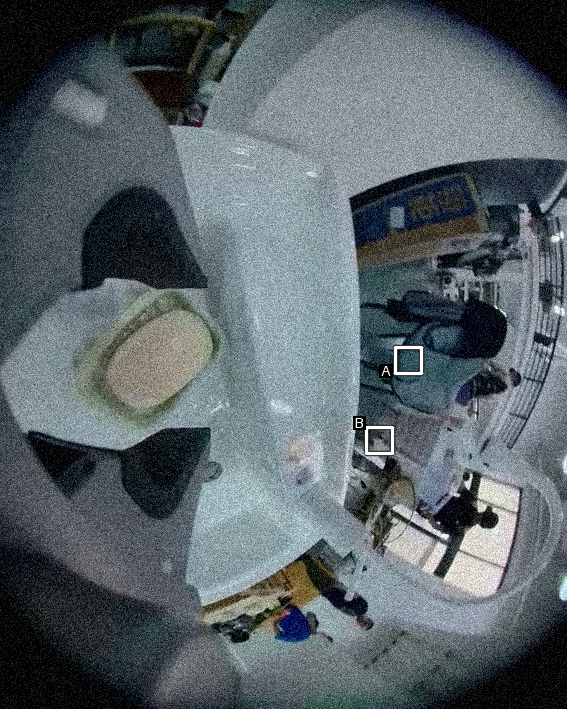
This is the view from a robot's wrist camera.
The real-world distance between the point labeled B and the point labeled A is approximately 0.853m.
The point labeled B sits 1.149m from the camera.
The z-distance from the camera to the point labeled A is 0.627m.
